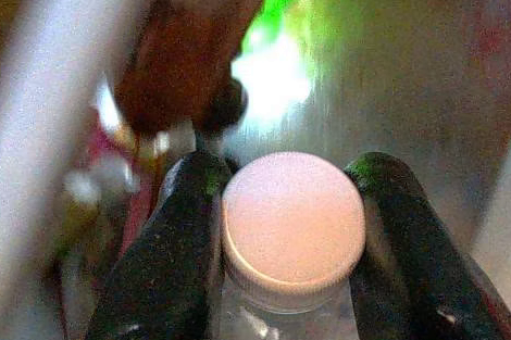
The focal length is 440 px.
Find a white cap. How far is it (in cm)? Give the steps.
Pixel: (293, 210)
Endpoints: (294, 152), (294, 309)
Apparent span = 309 - 152 = 157 px
Physical span ≈ 3.0 cm
Depth = focal length × physical span / apparent span = 440 × 3.0 / 157 = 8.4 cm
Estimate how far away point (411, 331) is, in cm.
6.2
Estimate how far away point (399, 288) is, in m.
0.065
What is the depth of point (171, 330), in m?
0.057
